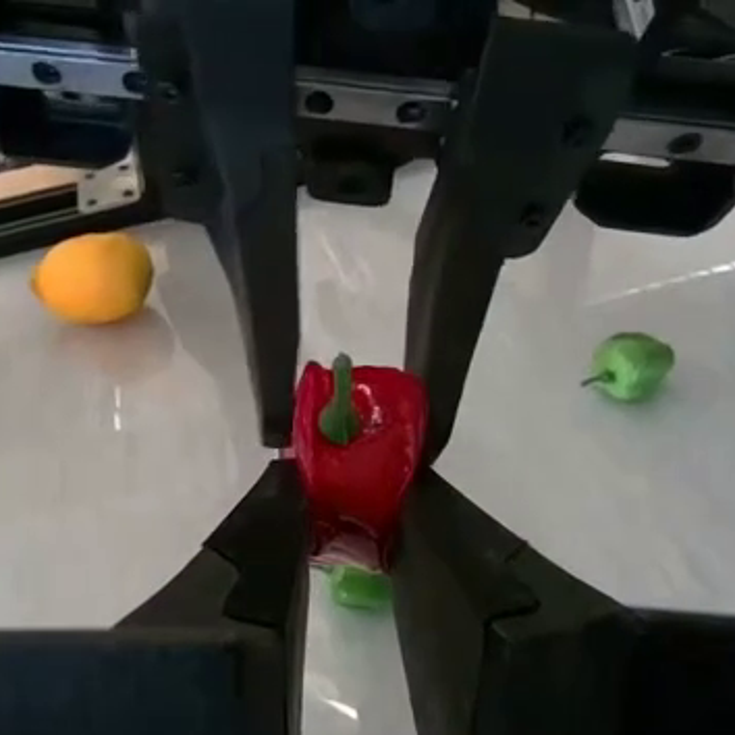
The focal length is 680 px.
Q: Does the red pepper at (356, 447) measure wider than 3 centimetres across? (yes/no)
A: No.
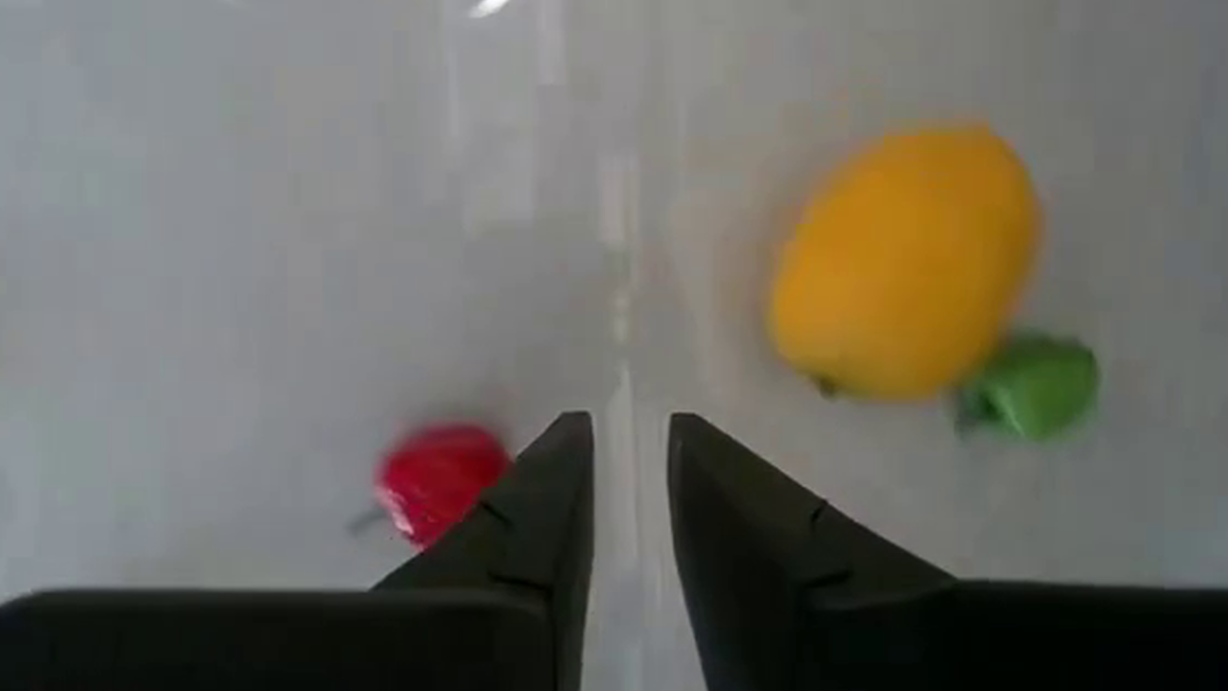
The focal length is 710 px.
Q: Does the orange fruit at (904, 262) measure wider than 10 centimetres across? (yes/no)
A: No.
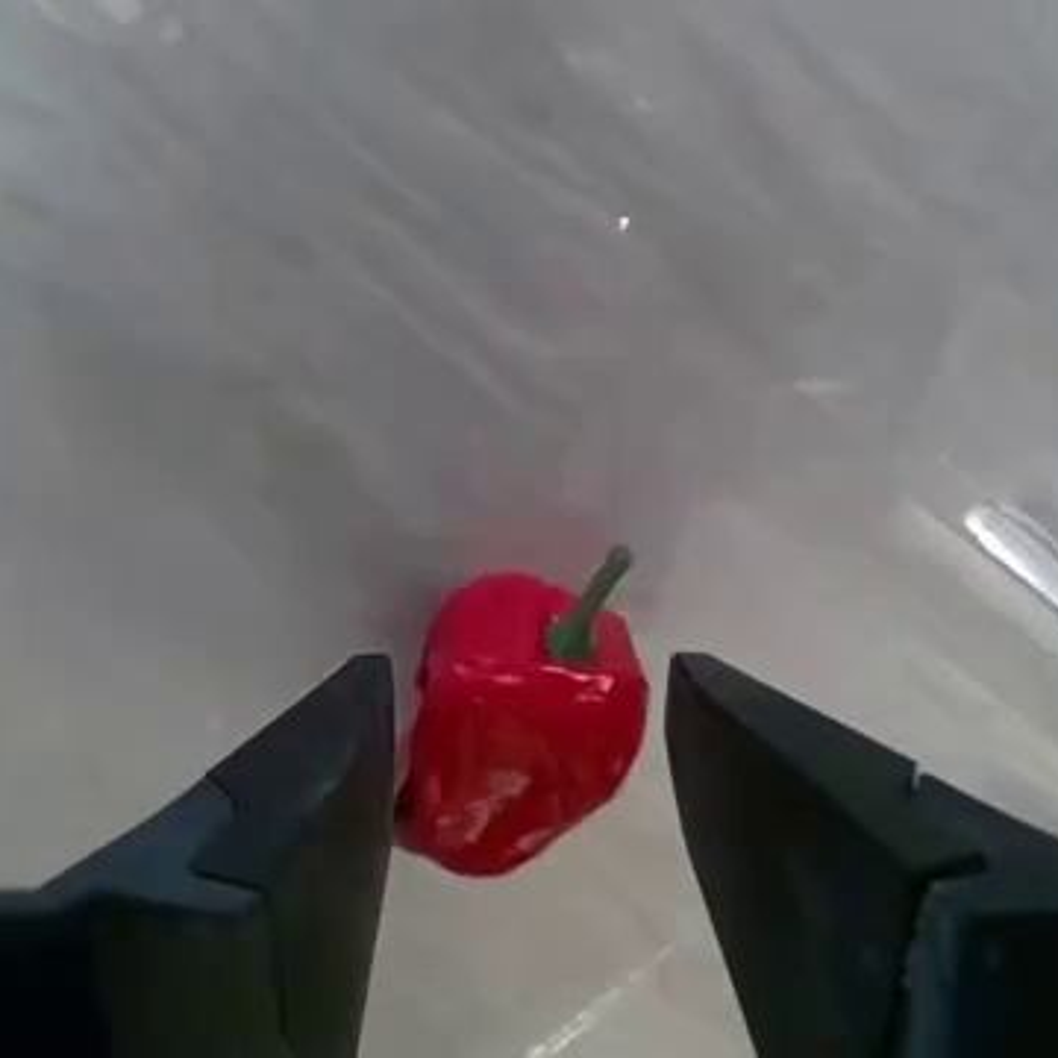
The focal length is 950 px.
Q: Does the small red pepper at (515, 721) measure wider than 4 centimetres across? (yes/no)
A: No.
